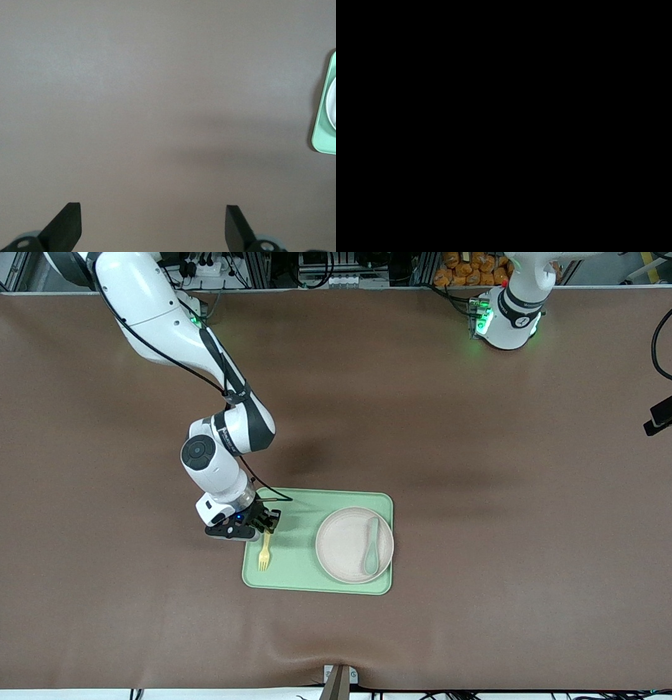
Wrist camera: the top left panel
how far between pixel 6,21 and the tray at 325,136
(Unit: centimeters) My estimate is 82.4 centimeters.
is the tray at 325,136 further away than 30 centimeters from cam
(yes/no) yes
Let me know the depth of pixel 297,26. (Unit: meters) Around 0.589 meters.
